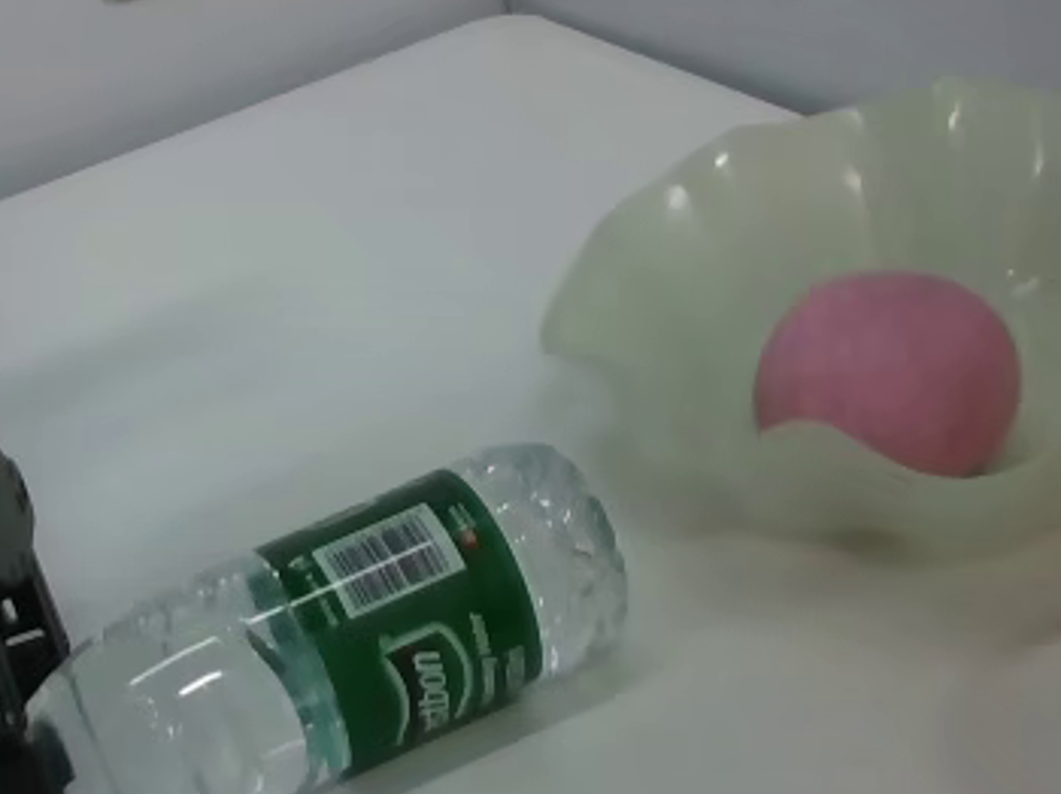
What is the true length of the bottle near (401, 619), not its size in pixels?
1) 30 centimetres
2) 15 centimetres
-> 2
How wide is the bottle near (401, 619) where the fingers would close on it?
1) 6 centimetres
2) 3 centimetres
-> 1
